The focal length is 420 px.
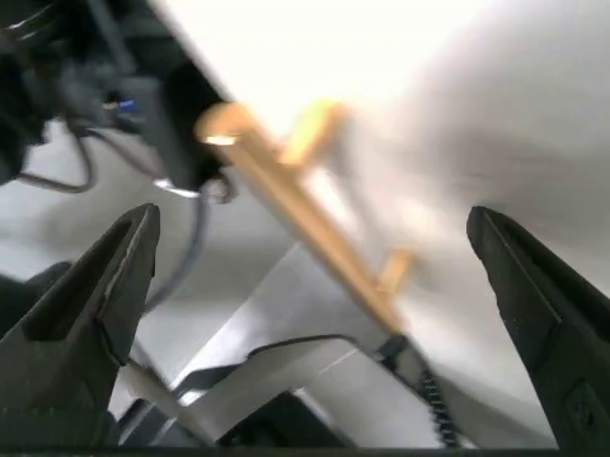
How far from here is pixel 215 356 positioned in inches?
36.47

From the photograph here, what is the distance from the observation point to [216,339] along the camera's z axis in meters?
0.939

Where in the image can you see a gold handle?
(301,217)

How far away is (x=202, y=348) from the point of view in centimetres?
91.4

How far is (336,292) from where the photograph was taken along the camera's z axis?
33.63 inches
